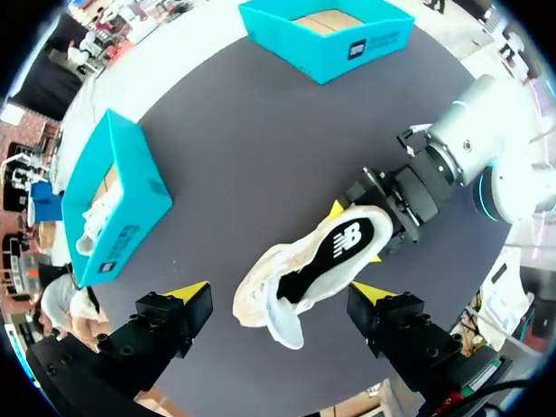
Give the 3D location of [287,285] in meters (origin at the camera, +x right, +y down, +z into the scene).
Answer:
(0.014, 0.116, 0.272)

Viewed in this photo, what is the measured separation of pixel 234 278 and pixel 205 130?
1.050 ft

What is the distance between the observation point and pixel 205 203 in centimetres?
36.4

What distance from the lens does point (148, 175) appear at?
1.100ft

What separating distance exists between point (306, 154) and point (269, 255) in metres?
0.193

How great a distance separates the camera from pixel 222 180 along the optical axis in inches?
14.25

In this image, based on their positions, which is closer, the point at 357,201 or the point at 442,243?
the point at 357,201

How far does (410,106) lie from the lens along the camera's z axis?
0.315 m

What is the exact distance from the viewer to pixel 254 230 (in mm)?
344

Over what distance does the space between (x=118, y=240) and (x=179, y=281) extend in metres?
0.167

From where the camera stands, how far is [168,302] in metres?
0.069

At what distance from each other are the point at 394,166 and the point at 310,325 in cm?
34.7

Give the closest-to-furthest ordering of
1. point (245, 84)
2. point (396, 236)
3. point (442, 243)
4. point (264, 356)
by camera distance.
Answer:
1. point (396, 236)
2. point (442, 243)
3. point (264, 356)
4. point (245, 84)

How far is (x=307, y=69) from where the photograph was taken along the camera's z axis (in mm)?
335

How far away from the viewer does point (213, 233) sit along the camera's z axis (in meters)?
0.356

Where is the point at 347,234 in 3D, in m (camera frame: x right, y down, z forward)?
(0.107, 0.039, 0.280)

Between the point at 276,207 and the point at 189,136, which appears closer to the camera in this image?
the point at 276,207

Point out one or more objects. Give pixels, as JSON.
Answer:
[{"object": "shoe", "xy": [309, 267]}]
